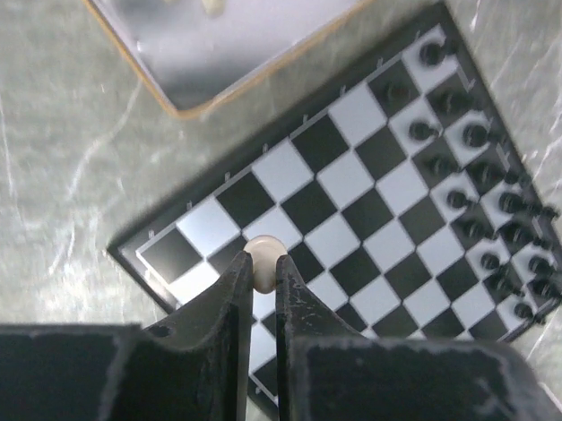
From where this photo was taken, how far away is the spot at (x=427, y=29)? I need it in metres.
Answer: Its depth is about 0.261 m.
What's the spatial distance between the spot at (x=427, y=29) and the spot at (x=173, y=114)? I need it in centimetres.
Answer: Roughly 18.1 cm in a straight line.
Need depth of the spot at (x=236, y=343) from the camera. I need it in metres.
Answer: Looks like 0.078 m.
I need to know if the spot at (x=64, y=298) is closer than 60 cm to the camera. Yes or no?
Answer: yes
